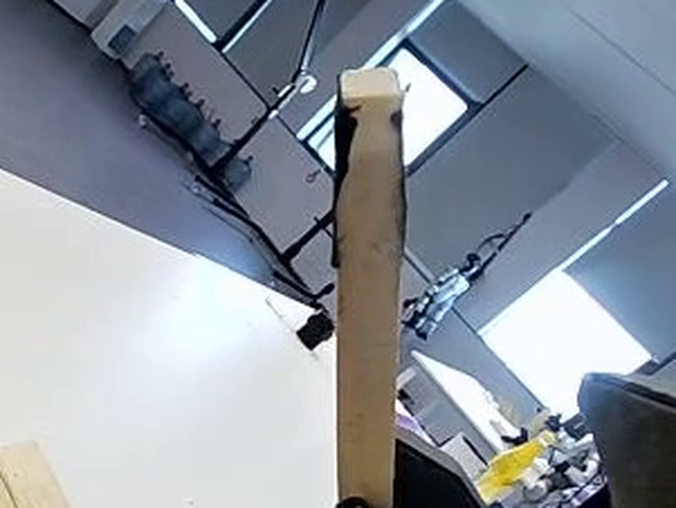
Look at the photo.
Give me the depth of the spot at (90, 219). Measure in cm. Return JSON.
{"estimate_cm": 78.1}
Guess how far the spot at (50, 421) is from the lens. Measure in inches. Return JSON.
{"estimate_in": 17.0}
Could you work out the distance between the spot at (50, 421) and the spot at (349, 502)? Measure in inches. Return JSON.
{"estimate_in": 13.2}
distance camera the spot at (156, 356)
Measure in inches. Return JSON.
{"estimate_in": 25.4}
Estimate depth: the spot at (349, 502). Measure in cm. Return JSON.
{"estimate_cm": 16.5}
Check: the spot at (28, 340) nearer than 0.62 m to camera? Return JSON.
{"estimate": true}
